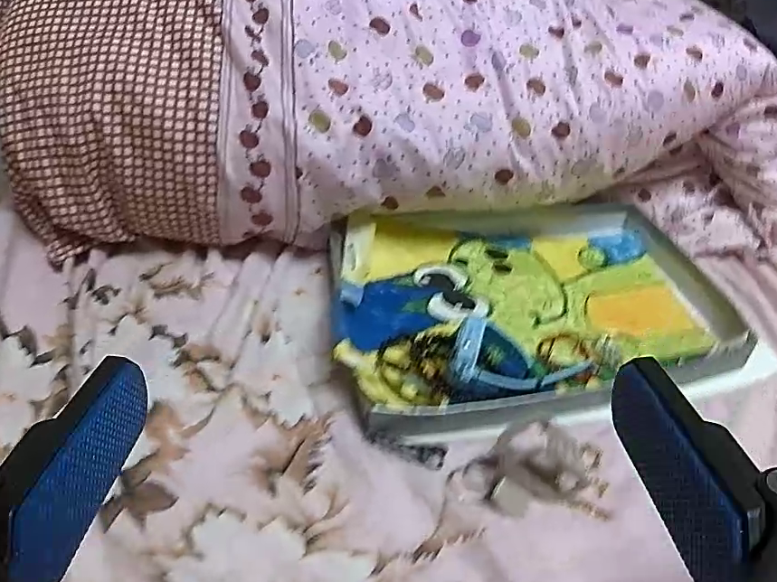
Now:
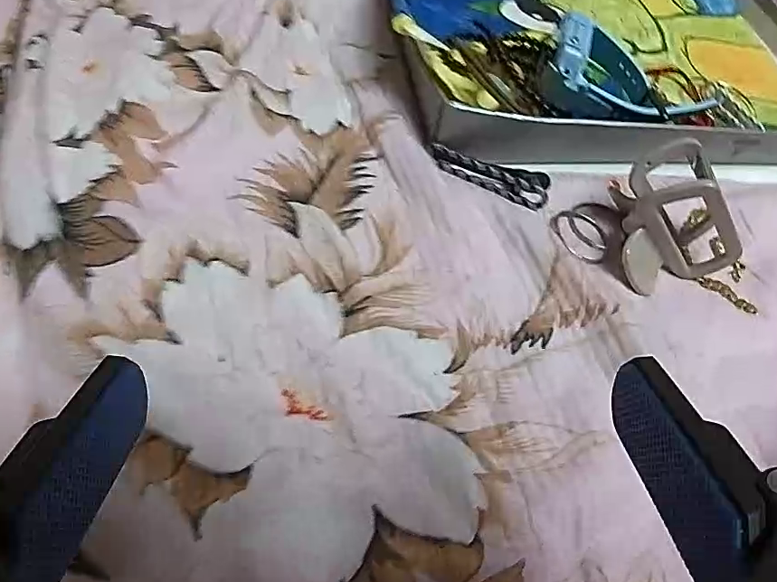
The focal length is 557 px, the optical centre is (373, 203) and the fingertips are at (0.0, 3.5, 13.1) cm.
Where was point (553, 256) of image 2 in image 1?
[442, 502]
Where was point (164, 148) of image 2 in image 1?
[185, 436]
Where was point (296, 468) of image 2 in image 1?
out of view
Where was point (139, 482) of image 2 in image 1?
out of view
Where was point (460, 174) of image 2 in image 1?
[383, 450]
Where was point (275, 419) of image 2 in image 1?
out of view
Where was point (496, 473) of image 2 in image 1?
out of view
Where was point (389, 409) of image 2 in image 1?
out of view
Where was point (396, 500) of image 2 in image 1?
out of view
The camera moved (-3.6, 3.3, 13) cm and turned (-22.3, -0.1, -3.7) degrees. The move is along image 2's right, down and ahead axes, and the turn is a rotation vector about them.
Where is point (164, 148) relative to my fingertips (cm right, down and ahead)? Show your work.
In image 1: (185, 436)
Lens distortion: too large to triangulate
Depth: about 23.0 cm
Right of the camera: about -9.1 cm
Down from the camera: about -2.4 cm
From the fingertips = (right, down, depth) - fingertips = (-9.1, -2.4, 23.0) - (0.0, 3.5, 13.1) = (-9.1, -5.9, 9.9) cm
Would closing now pinch that exact spot? no
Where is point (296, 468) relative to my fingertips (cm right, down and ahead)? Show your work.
In image 1: out of view, so can't triangulate
Depth: about 15.1 cm
Right of the camera: about -2.3 cm
Down from the camera: about 7.9 cm
From the fingertips = (right, down, depth) - fingertips = (-2.3, 7.9, 15.1) - (0.0, 3.5, 13.1) = (-2.3, 4.4, 2.0) cm
Would closing now pinch that exact spot? no
